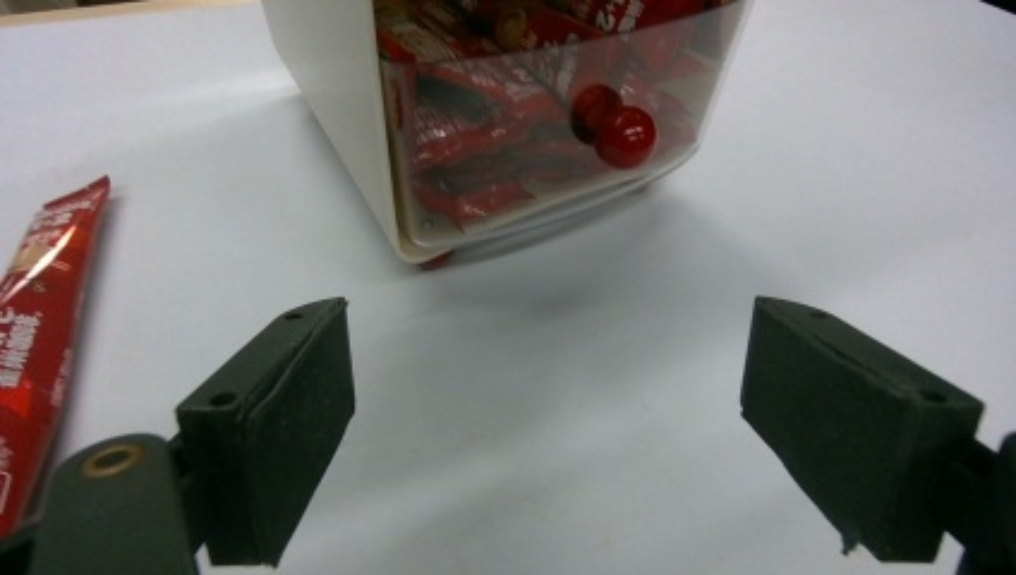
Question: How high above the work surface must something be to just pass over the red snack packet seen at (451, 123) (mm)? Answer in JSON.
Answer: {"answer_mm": 70}

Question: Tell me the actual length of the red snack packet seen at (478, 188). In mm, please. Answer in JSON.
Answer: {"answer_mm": 30}

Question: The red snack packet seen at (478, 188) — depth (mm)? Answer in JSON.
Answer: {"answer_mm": 155}

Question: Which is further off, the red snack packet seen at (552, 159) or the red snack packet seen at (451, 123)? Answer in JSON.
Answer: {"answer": "red snack packet seen at (552, 159)"}

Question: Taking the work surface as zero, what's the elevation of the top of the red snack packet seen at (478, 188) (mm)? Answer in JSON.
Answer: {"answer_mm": 46}

